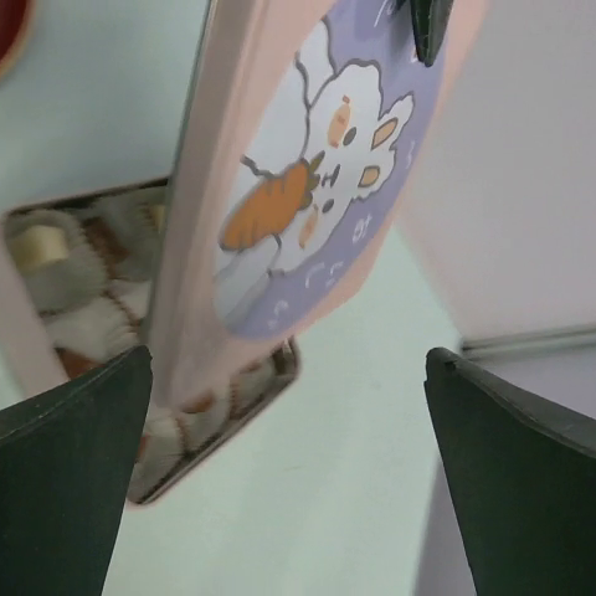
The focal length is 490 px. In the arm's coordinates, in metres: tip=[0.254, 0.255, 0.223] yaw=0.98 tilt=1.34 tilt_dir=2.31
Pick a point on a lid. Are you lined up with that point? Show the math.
Lid: pixel (313, 93)
Spot straight below the gripper: (195, 377)
Offset right in the picture ≈ -0.010 m, ignoring height (the point only appears right of the landing spot because of the viewpoint)
Offset up in the picture ≈ 0.081 m
Picture right, in the arm's axes = (cos(yaw), sin(yaw)) = (cos(0.98), sin(0.98)) = (0.557, 0.830)
Picture up, in the arm's axes = (-sin(yaw), cos(yaw)) = (-0.830, 0.557)
Move = offset right × picture right + offset up × picture up = -0.010 × (0.557, 0.830) + 0.081 × (-0.830, 0.557) = (-0.073, 0.037) m
Goal = tip + move = (0.254, 0.255) + (-0.073, 0.037) = (0.181, 0.292) m
Distance to move = √((-0.073)² + 0.037²) = 0.082 m
Lined up (within 0.02 m)? 0.082 ≥ 0.02, so no
